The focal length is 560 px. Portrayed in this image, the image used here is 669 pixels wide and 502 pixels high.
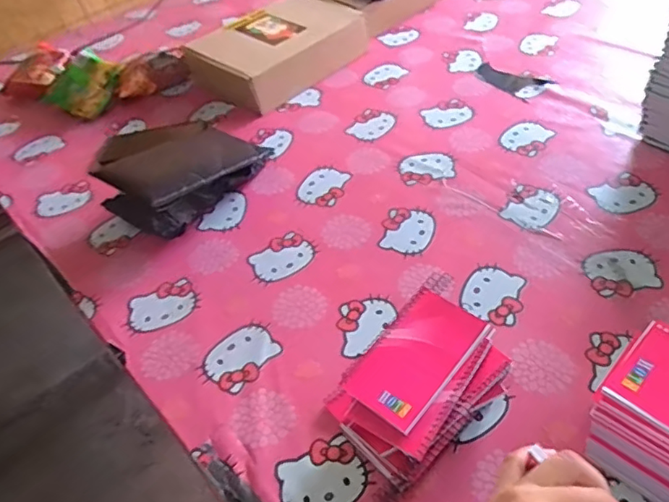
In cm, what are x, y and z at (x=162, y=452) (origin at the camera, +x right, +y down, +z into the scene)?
(-42.8, 51.9, 153.3)

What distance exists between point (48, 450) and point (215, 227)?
1.280 meters

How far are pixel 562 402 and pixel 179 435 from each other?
0.391 m

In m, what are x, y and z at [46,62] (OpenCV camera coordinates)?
(-0.523, -0.351, 1.167)

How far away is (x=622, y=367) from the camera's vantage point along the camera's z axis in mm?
410

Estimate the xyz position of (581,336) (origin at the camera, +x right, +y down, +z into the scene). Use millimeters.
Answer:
(264, 92, 559)

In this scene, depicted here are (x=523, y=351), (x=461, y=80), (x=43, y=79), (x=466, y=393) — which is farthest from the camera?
(x=43, y=79)

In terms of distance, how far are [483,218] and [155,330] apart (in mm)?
428

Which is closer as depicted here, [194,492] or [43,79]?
[43,79]

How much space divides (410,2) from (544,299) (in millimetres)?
753

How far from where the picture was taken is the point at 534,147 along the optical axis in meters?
0.788

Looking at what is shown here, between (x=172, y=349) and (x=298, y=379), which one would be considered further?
(x=172, y=349)

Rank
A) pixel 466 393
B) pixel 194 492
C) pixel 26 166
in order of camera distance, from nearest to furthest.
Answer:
pixel 466 393 → pixel 26 166 → pixel 194 492

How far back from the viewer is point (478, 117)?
0.872 metres

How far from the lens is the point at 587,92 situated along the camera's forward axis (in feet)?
2.795

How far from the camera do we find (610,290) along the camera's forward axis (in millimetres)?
590

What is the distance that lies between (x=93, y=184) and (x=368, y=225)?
43.7cm

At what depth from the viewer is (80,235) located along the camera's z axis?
0.897 metres

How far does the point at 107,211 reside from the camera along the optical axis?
87.1cm

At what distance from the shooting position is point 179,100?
1075 millimetres

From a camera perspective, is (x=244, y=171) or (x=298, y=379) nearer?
(x=298, y=379)

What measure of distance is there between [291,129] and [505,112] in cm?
35.0

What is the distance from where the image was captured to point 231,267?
0.760m
